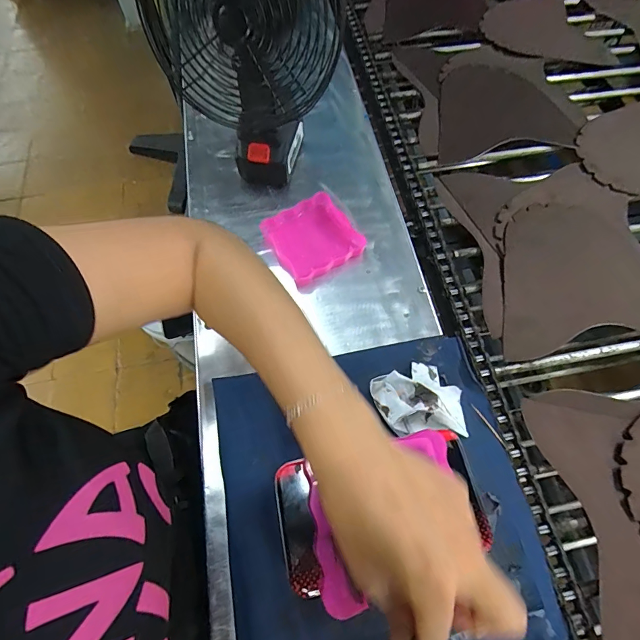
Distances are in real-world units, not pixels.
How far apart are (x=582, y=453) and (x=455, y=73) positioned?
24.82 inches

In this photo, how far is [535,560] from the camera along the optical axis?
38.1 cm

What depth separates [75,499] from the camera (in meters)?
0.205

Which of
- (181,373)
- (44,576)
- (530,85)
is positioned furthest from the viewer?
(181,373)

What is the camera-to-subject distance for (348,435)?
0.736 feet

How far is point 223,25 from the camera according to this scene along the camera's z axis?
15.83 inches

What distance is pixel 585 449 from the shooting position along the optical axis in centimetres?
43.4

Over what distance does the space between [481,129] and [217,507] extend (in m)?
0.768

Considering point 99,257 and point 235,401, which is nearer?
point 99,257

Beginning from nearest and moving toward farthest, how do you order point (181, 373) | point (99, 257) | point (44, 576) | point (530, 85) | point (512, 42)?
point (44, 576)
point (99, 257)
point (530, 85)
point (512, 42)
point (181, 373)

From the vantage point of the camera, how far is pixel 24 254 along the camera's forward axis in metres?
0.202

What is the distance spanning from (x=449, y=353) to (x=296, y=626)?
0.308 metres

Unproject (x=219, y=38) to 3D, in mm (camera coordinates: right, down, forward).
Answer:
(-107, -298, 412)

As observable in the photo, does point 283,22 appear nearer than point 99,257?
No

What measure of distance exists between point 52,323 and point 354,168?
0.481 meters

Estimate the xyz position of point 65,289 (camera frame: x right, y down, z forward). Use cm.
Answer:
(-13.7, -1.6, 21.0)

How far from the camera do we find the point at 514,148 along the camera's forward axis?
2.048 feet

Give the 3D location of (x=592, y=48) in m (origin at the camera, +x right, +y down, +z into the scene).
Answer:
(0.534, -0.532, 0.763)

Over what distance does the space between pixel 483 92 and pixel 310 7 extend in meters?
0.435

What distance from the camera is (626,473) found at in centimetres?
41.9

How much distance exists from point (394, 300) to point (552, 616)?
1.149ft

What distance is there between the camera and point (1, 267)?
0.626 feet

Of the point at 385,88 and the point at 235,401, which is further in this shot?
the point at 385,88
